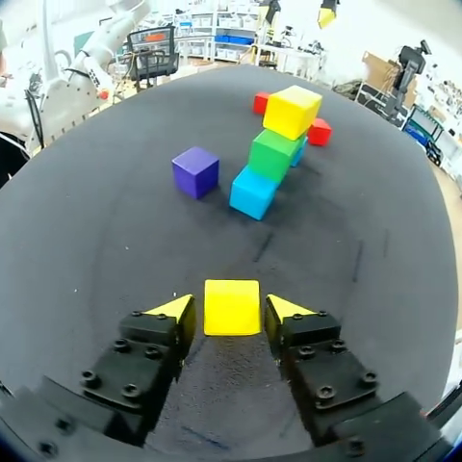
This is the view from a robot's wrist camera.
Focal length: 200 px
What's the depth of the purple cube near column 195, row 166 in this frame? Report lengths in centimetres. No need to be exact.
16
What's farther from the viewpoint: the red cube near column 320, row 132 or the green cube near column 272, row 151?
red cube
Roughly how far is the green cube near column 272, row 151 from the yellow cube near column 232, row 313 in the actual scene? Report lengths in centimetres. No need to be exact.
11
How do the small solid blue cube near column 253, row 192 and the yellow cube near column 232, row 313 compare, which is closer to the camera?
yellow cube
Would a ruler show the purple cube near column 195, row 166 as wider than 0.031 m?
yes
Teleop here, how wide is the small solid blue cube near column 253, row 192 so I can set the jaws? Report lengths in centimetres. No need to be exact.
3
